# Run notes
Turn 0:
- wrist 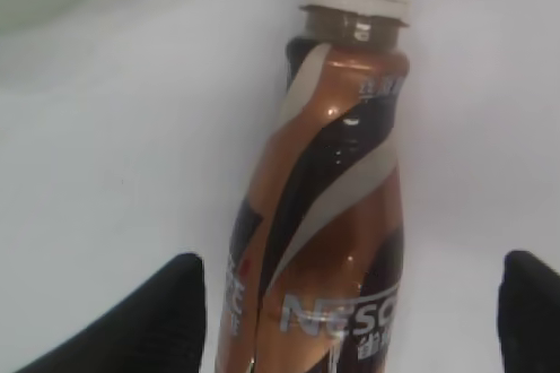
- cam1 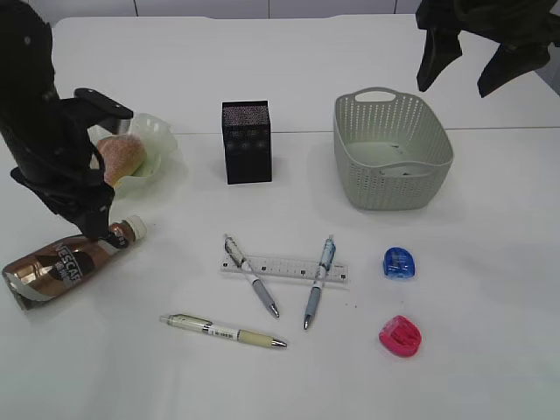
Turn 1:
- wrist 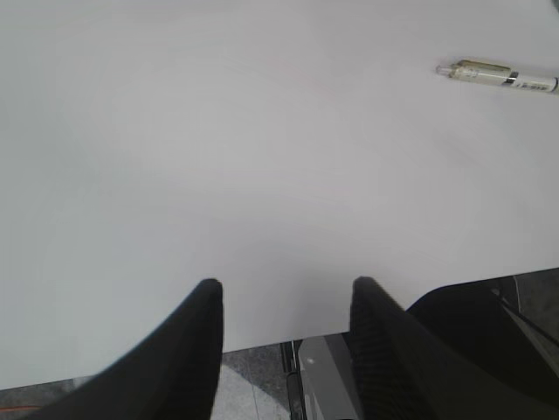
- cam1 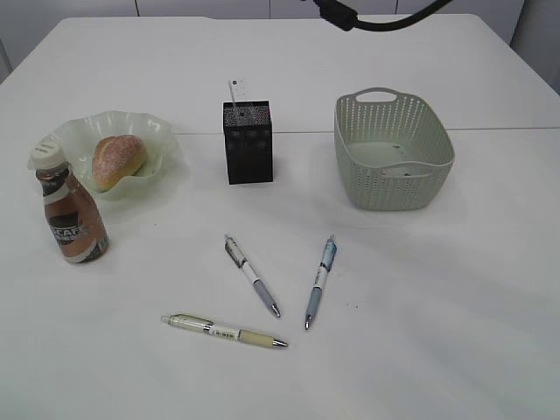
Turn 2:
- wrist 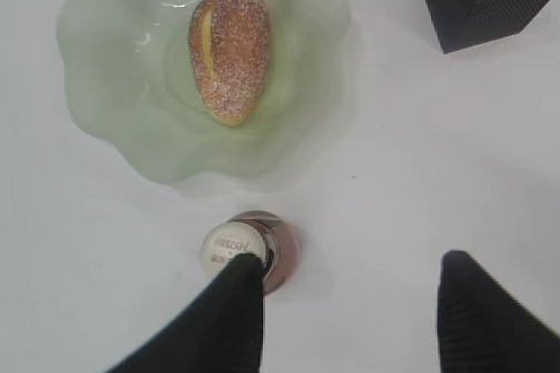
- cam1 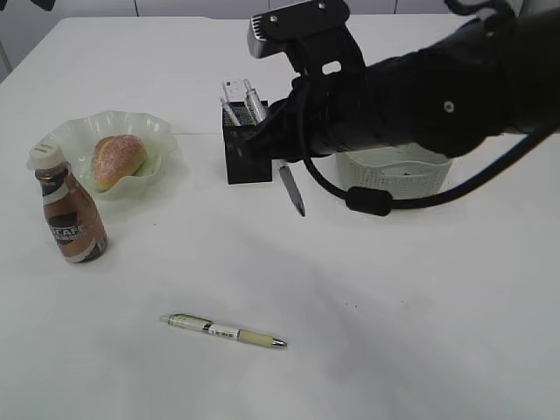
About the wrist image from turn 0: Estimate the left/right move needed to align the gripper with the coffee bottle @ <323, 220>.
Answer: About 0.8 centimetres to the left, I think.
